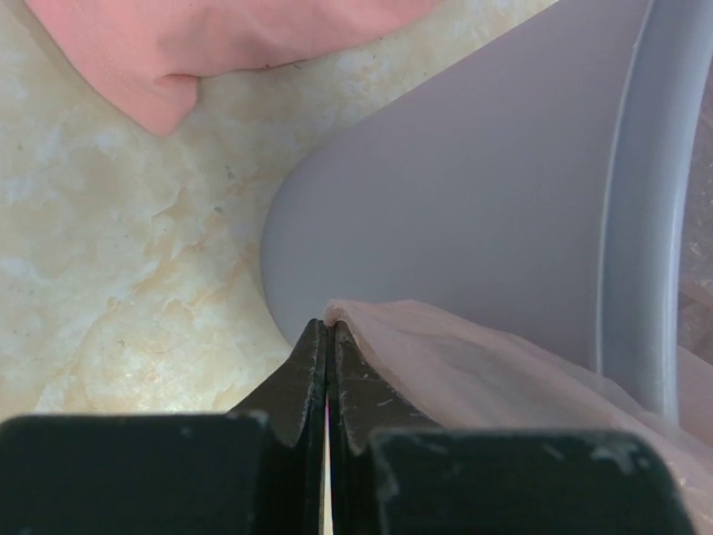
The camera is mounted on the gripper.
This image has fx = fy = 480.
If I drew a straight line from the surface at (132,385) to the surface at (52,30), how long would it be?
The distance is about 20.5 cm.
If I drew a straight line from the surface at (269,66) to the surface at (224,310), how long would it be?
The distance is about 16.3 cm.
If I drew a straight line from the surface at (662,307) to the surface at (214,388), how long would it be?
The distance is about 28.2 cm.
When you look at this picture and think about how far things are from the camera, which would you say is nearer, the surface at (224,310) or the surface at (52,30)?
Going with the surface at (52,30).
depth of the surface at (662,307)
About 8.7 cm.
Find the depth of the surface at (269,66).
It's about 31.2 cm away.
